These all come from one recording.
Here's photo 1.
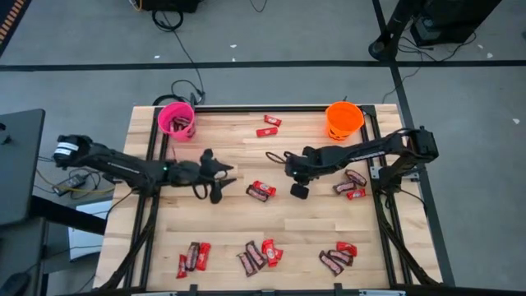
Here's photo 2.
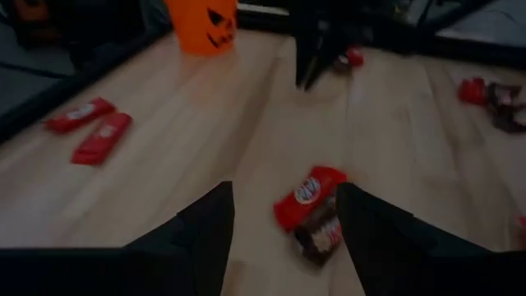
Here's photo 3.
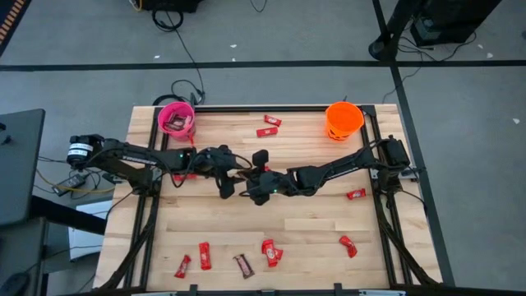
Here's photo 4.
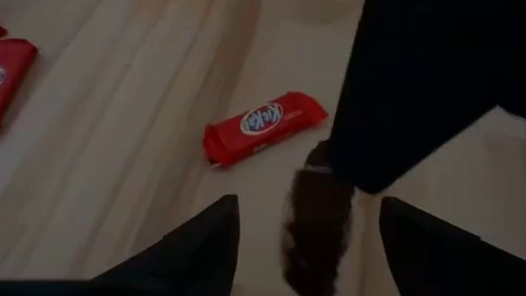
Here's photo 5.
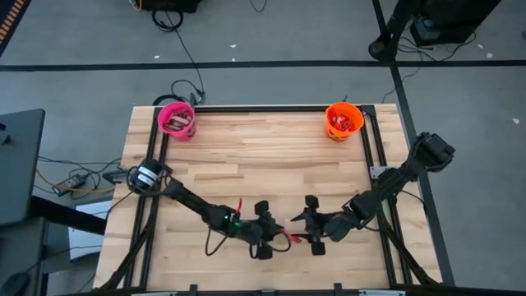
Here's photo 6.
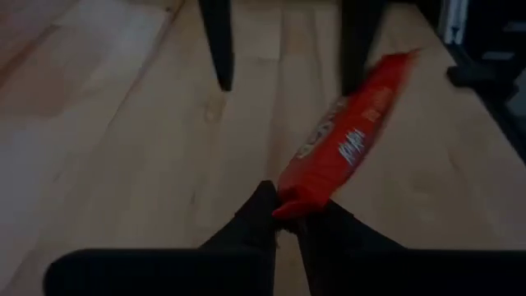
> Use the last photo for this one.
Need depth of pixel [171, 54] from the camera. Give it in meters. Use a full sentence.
The estimated depth of pixel [171, 54] from the camera is 0.287 meters.
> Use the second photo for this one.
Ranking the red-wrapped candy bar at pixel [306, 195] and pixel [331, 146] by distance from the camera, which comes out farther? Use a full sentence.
Comparing the red-wrapped candy bar at pixel [306, 195] with pixel [331, 146], the object at greater depth is pixel [331, 146].
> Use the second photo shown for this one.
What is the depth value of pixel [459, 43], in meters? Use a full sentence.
Looking through the camera, pixel [459, 43] is about 0.540 meters away.
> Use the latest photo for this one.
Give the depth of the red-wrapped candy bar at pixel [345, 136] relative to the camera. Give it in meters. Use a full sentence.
The camera depth at the red-wrapped candy bar at pixel [345, 136] is 0.089 meters.
